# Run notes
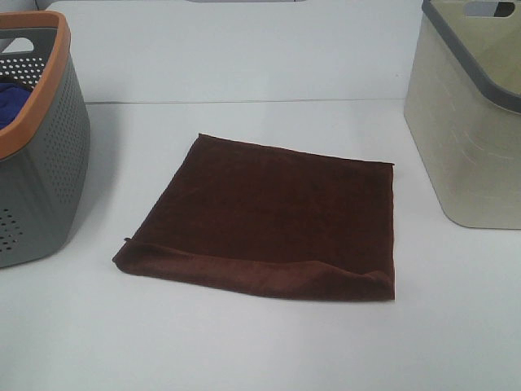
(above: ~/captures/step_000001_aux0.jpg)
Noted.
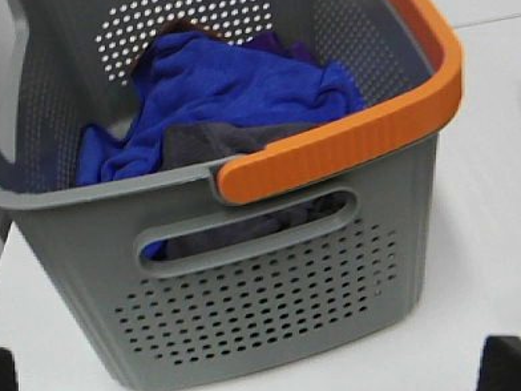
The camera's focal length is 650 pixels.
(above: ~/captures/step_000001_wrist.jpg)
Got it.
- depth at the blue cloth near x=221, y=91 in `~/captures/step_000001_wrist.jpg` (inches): 24
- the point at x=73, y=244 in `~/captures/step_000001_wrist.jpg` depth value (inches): 13
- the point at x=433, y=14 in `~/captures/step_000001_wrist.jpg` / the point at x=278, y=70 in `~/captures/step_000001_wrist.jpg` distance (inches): 10
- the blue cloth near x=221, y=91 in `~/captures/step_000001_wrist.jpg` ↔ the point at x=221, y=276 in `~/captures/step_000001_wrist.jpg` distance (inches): 11
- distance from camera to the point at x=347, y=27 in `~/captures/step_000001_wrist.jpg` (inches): 21
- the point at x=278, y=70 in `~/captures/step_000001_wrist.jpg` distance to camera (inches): 24
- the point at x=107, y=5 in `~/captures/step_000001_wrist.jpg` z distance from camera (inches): 24
